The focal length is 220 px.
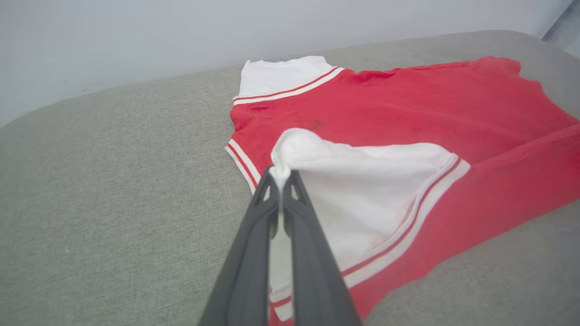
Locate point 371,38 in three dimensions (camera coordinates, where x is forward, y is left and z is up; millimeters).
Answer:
(614, -229, 327)

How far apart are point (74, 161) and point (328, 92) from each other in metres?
0.321

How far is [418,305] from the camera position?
0.163m

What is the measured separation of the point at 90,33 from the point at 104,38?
0.082ft

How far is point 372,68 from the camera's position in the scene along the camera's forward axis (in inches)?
13.97

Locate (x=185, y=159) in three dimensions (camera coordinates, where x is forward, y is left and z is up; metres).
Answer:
(0.239, 0.113, -0.005)

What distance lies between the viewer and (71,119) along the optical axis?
11.58 inches

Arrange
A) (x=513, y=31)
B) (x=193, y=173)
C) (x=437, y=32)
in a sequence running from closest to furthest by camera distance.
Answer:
(x=193, y=173) < (x=513, y=31) < (x=437, y=32)

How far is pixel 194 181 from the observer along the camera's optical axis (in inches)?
8.71

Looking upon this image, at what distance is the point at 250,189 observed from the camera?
21.6 cm

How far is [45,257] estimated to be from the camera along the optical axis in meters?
0.179

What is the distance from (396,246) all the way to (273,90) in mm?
243

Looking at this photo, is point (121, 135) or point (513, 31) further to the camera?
point (513, 31)

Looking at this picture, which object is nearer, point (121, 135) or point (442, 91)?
point (121, 135)

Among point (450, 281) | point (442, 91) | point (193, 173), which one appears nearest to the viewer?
point (450, 281)

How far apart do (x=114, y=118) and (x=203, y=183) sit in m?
0.180

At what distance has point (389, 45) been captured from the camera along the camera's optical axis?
41.9 centimetres

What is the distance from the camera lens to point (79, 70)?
1.562 ft

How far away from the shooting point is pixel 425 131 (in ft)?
0.837

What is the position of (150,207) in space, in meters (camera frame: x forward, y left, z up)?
(0.206, 0.131, -0.049)

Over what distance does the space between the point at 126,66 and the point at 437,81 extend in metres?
0.626

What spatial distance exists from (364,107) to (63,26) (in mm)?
586

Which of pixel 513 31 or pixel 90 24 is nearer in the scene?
pixel 90 24
